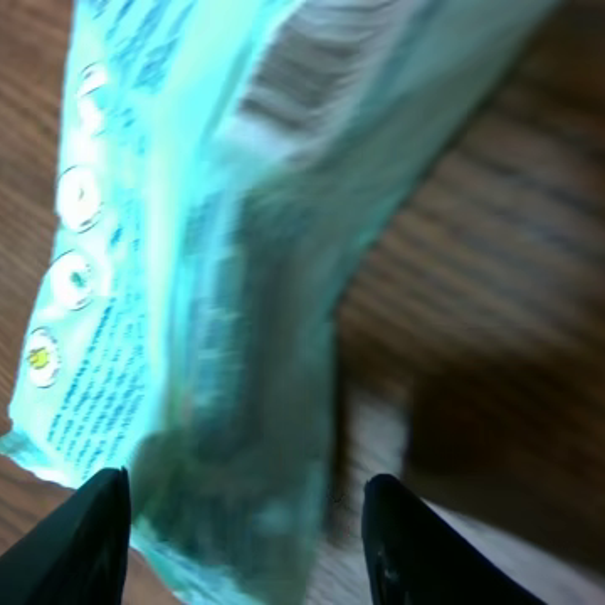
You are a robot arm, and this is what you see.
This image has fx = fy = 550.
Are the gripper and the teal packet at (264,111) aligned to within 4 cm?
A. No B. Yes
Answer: A
